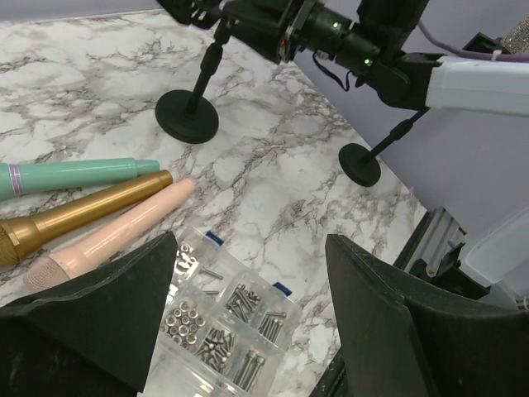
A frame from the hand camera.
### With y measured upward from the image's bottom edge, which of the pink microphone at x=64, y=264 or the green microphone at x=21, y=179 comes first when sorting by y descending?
the green microphone

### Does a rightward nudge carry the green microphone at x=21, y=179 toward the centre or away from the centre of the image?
toward the centre

